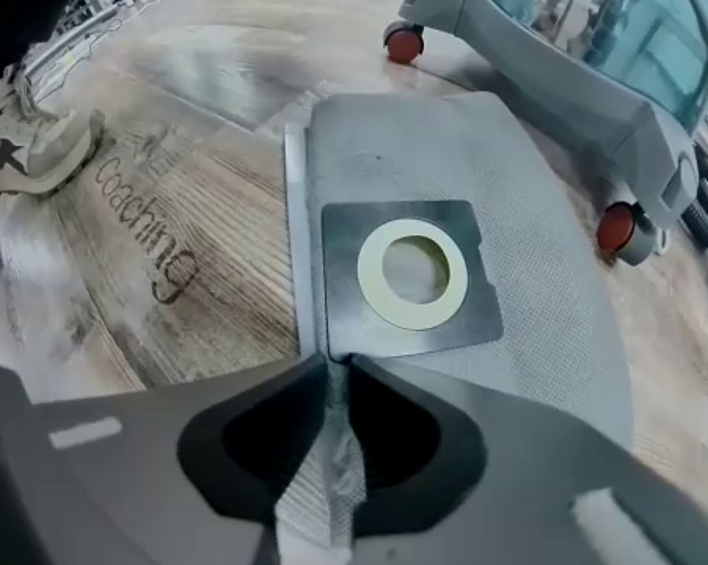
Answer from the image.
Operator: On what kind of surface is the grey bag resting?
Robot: A wood-look floor
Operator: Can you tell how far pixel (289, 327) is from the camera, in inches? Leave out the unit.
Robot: 5.5
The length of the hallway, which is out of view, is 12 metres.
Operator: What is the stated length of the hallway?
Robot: The stated length of the hallway is 12 metres.
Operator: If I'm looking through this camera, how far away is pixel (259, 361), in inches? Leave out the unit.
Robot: 5.3
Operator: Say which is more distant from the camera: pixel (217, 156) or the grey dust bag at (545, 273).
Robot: pixel (217, 156)
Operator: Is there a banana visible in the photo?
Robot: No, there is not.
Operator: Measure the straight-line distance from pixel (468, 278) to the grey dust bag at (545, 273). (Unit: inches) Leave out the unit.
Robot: 2.3
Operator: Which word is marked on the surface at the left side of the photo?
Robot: Coaching
